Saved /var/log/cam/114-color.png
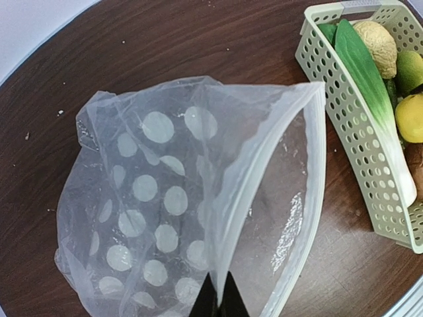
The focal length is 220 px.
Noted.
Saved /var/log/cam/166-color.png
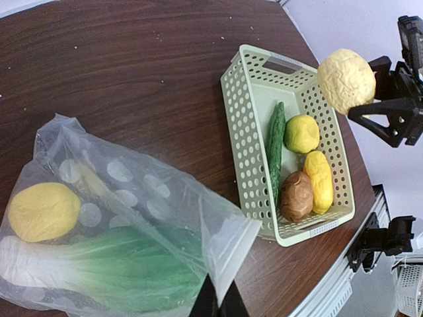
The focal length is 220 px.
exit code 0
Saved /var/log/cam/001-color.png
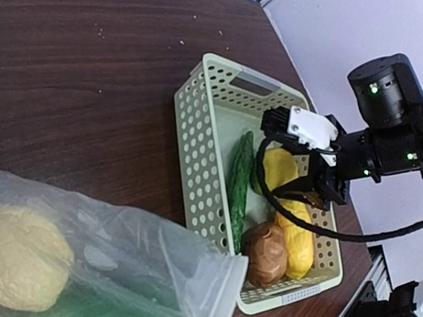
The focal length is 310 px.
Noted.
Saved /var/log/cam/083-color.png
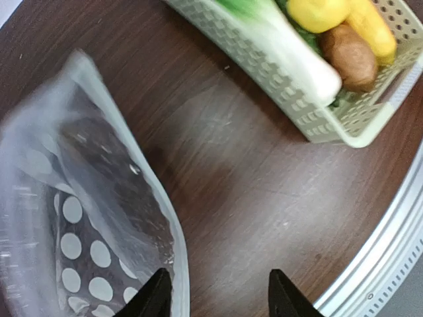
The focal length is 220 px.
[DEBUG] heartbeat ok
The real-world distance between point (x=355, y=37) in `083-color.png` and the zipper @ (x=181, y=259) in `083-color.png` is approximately 30.7 cm.
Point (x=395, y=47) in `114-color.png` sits 19.9 cm from the camera.
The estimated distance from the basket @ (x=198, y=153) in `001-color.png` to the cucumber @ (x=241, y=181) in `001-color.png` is 8.9 cm.
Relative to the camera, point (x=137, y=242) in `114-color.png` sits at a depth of 23.5 cm.
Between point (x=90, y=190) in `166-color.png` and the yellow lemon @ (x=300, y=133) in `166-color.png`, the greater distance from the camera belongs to the yellow lemon @ (x=300, y=133) in `166-color.png`.
